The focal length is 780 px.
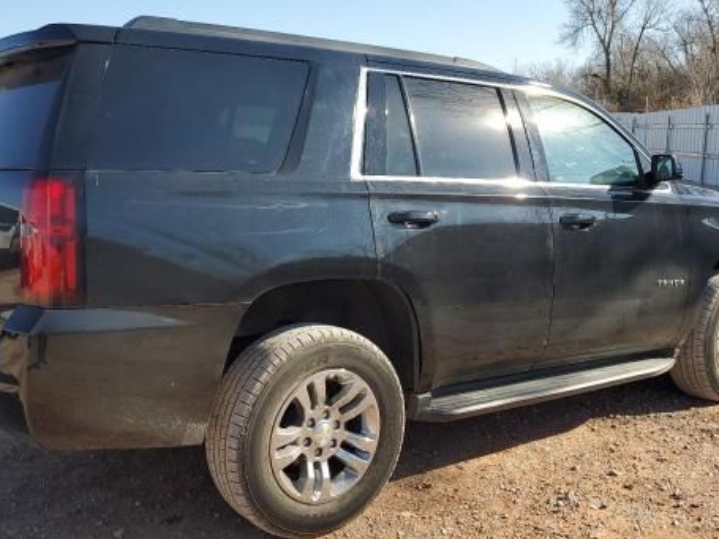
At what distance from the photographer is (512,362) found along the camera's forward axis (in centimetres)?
370

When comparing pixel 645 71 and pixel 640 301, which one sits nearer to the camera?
pixel 640 301

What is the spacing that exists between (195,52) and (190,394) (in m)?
1.26

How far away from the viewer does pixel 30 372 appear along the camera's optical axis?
253 centimetres

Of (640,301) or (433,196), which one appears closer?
(433,196)

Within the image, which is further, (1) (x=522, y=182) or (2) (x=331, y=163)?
(1) (x=522, y=182)

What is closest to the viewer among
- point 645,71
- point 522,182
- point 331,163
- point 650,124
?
point 331,163

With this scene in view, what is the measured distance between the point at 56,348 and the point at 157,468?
4.42 feet

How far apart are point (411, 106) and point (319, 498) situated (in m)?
1.71

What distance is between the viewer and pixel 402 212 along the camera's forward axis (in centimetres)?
323

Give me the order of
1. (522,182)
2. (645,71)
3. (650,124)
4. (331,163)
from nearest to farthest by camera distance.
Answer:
1. (331,163)
2. (522,182)
3. (650,124)
4. (645,71)

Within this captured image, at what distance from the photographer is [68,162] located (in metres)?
2.61

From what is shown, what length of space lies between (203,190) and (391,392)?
1.12 metres

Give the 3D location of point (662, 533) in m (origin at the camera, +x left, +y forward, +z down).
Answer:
(-1.20, 3.11, 1.05)

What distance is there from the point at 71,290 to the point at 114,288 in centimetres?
13

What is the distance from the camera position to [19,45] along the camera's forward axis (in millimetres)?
2916

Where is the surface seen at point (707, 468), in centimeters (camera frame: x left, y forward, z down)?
(-165, 372, 95)

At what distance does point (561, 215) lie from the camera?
12.4ft

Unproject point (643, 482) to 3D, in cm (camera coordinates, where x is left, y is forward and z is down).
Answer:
(-130, 357, 97)

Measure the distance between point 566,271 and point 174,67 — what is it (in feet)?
6.74

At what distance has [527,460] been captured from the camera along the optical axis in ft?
12.6

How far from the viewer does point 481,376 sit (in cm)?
363

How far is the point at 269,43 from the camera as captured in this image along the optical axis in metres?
3.13
